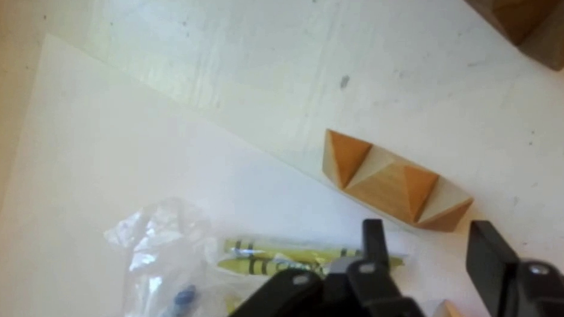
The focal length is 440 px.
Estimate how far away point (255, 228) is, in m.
0.21
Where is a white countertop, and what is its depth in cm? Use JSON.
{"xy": [558, 175], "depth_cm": 17.7}
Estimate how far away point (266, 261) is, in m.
0.20
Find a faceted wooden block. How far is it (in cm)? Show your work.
Position in the image: (398, 184)
Opposite edges: (323, 152), (461, 218)
Size in pixels = √((461 - 323)² + (218 - 152)²) = 153 px
Physical size ≈ 6.2 cm
Distance from the camera = focal length · physical size / size in pixels = 440 · 6.2 / 153 = 17.8 cm
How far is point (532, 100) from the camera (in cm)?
17.5
